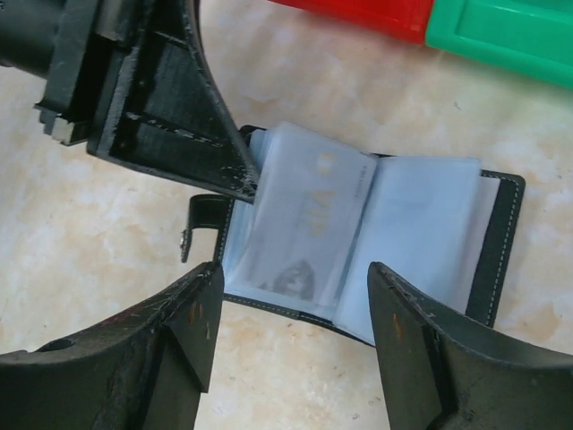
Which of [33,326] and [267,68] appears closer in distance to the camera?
[267,68]

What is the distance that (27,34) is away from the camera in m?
0.162

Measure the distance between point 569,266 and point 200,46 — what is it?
0.684ft

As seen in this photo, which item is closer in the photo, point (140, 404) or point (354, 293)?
point (140, 404)

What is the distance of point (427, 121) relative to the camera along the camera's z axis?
8.98 inches

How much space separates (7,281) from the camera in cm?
32.5

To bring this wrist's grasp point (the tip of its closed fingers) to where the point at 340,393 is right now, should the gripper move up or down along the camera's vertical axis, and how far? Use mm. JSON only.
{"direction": "down", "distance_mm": 77}

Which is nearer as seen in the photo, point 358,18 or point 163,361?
point 163,361

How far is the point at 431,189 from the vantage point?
7.43 inches

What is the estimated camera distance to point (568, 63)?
17.4cm

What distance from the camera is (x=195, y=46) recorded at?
175 mm

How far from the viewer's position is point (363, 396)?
20.5 centimetres

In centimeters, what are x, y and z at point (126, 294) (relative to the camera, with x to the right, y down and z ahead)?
(-11.3, 5.6, 27.8)

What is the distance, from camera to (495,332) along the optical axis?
82mm

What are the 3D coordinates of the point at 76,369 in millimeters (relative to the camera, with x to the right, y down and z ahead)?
(-29, 22, 55)

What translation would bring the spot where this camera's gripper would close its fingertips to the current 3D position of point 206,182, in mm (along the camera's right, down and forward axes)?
(-43, -38, 50)

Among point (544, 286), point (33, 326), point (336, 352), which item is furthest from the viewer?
point (33, 326)

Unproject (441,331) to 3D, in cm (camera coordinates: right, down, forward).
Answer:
(3.3, 2.5, 8.1)

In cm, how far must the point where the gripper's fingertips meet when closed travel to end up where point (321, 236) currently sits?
6.5

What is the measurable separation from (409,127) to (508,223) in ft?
0.267

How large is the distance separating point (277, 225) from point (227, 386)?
0.349ft

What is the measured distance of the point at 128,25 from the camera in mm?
158

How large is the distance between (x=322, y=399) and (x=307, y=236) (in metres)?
0.092

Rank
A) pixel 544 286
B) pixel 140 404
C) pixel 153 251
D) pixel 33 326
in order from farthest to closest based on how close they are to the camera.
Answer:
pixel 33 326 > pixel 153 251 > pixel 544 286 > pixel 140 404

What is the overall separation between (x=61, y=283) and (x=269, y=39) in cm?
24.3

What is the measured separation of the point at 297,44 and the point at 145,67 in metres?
0.136

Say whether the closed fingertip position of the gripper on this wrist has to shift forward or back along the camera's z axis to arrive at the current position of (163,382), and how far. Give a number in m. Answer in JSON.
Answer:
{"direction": "back", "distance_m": 0.062}
